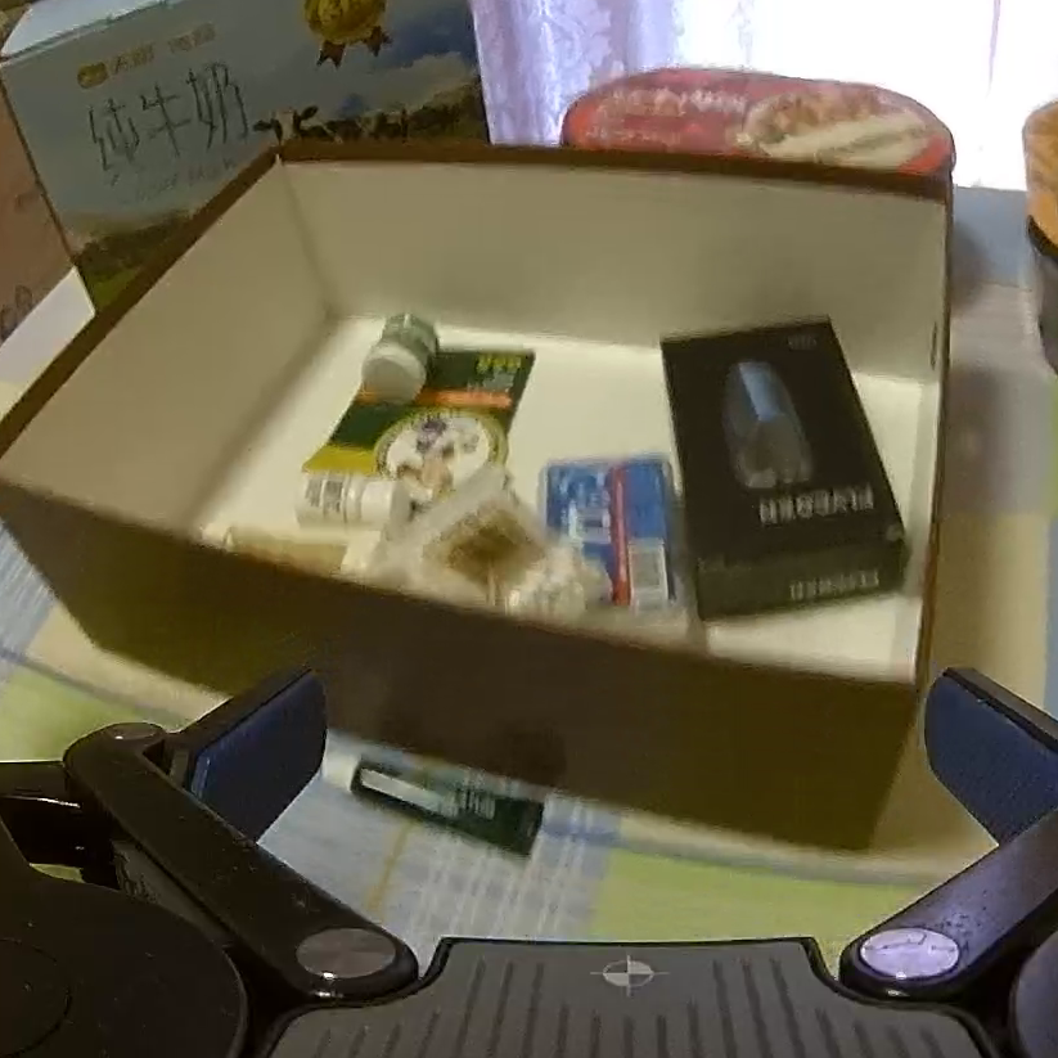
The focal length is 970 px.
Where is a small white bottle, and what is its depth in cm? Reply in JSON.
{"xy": [399, 354], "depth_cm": 45.4}
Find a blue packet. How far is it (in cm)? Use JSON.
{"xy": [616, 529], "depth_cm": 36.5}
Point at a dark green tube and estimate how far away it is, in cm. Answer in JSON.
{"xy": [446, 795], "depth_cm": 32.1}
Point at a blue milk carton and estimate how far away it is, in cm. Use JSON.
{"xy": [242, 68], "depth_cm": 47.1}
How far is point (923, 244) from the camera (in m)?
0.39
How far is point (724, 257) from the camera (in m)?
0.42
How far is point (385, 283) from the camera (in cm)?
49.8
